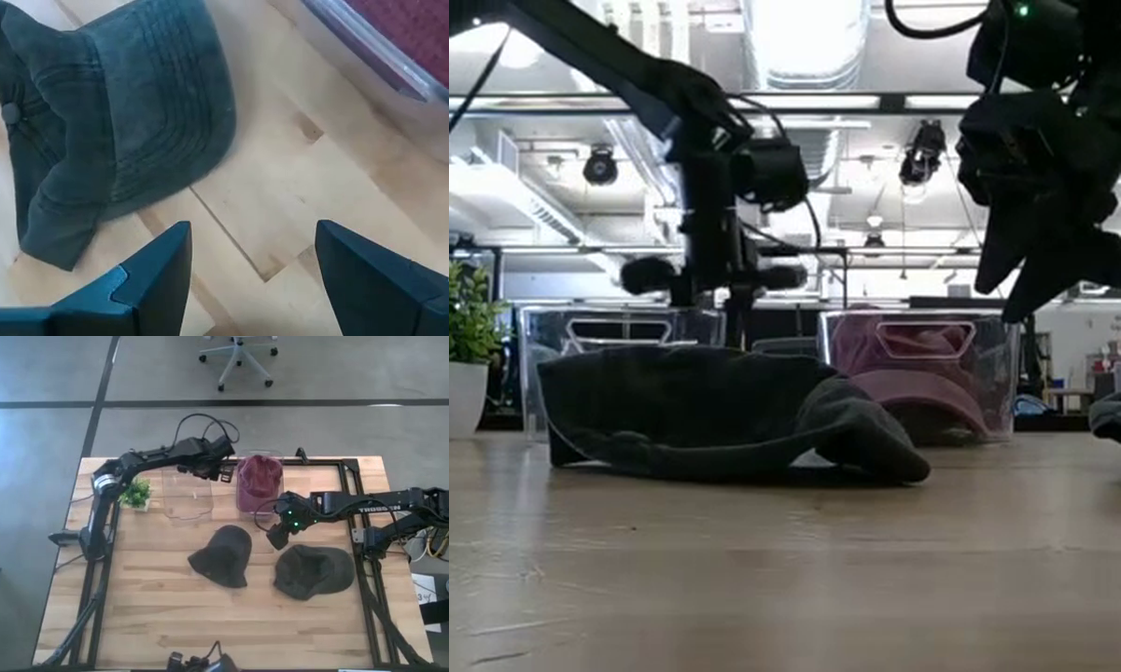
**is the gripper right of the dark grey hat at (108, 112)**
Yes

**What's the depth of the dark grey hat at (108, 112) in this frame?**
19.3 centimeters

